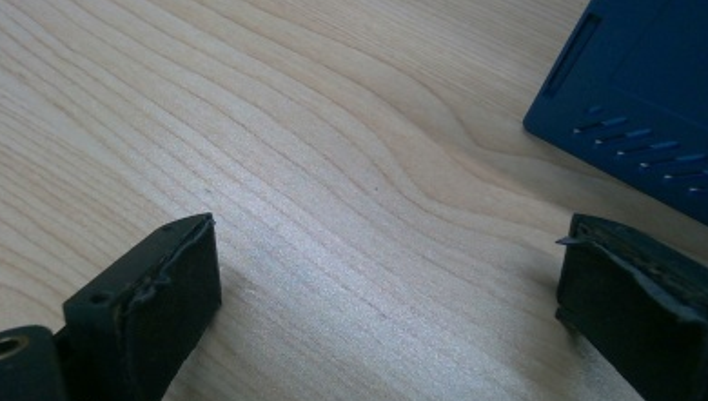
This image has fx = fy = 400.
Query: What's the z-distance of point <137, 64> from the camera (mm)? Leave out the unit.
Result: 142
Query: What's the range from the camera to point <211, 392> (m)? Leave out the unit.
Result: 0.093
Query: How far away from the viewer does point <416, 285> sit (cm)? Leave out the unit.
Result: 10.3
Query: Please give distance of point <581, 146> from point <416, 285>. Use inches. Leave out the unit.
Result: 2.6
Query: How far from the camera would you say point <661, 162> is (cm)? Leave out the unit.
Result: 10.6
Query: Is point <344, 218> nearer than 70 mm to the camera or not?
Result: no
